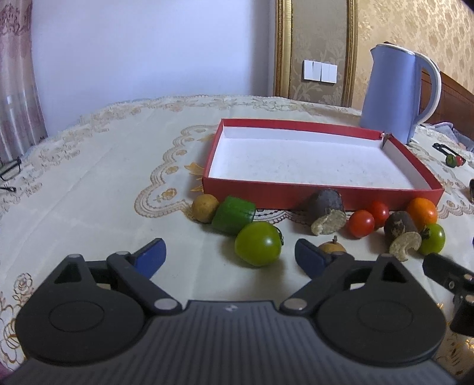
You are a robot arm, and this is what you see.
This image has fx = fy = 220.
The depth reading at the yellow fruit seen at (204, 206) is 19.3 cm.
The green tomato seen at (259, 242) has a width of 3.4 cm.
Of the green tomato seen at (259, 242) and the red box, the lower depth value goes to the green tomato.
